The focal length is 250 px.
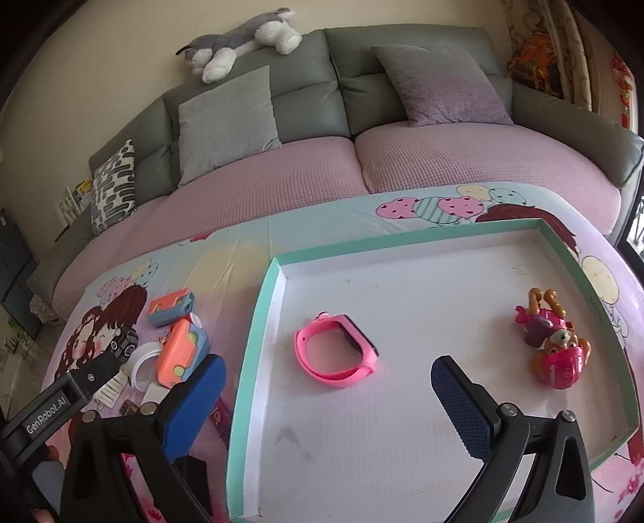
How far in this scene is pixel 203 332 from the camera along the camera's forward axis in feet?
0.723

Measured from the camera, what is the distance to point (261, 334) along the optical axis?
0.636 ft

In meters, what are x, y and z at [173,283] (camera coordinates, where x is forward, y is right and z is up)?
(0.314, -0.224, 0.002)

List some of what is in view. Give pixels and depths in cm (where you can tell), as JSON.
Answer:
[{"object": "pink toy dog", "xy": [553, 344]}, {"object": "pink watch", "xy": [336, 356], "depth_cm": 18.3}, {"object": "grey sofa", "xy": [322, 132], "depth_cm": 77.5}, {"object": "teal-rimmed tray", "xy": [257, 318], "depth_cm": 19.6}]

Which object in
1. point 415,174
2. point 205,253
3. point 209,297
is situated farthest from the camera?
point 415,174

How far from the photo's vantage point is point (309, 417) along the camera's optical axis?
156 mm

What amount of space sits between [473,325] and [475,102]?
2.639 feet

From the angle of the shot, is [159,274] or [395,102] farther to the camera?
[395,102]

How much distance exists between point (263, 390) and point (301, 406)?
0.033 meters

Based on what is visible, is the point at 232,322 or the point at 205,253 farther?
the point at 205,253

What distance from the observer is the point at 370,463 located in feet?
0.409

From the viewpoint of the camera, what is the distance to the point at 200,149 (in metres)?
0.680

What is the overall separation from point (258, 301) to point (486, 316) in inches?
7.48

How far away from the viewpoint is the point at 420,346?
0.171 m

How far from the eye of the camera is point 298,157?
1.918 feet

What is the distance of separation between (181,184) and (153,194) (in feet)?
1.096

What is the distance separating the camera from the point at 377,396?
0.508 ft

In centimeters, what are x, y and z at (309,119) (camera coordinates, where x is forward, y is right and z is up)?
(74.6, -6.2, 59.0)
